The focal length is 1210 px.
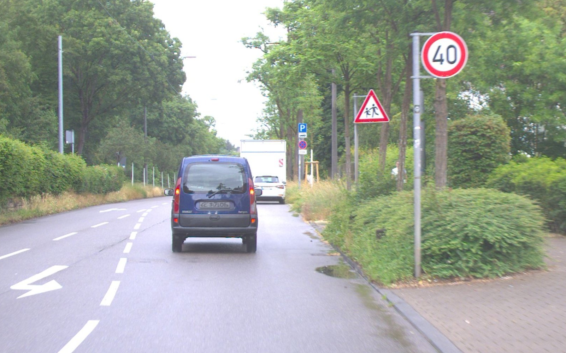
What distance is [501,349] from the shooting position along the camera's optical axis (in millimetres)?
9738

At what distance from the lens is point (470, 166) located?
3413cm

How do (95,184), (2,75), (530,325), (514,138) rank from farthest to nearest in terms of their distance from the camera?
(2,75)
(95,184)
(514,138)
(530,325)

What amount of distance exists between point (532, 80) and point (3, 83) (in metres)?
37.0

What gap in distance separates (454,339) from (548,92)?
29023 mm

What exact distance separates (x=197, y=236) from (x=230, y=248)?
138 cm

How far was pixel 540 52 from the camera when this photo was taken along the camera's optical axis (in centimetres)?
3841

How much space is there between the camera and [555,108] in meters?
38.0

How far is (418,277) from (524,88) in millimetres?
23597

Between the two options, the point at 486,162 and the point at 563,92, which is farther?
the point at 563,92

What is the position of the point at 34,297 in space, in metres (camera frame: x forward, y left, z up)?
(14.47, 2.96, -1.44)

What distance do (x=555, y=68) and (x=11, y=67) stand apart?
121 feet

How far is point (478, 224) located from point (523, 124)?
25421mm

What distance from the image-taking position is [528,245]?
51.3 feet

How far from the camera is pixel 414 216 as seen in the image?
17724 mm

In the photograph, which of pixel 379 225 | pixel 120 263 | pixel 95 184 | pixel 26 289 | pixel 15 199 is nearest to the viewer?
pixel 26 289

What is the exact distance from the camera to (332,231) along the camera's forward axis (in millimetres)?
28650

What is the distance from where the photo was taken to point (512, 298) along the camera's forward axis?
13.3 meters

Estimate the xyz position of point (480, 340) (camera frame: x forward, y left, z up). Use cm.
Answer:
(1043, -171, -141)

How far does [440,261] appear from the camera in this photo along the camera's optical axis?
1583 cm

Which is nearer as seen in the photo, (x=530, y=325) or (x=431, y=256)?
(x=530, y=325)

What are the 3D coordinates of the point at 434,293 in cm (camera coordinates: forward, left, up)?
(1446, -181, -140)

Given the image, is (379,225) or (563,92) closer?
(379,225)
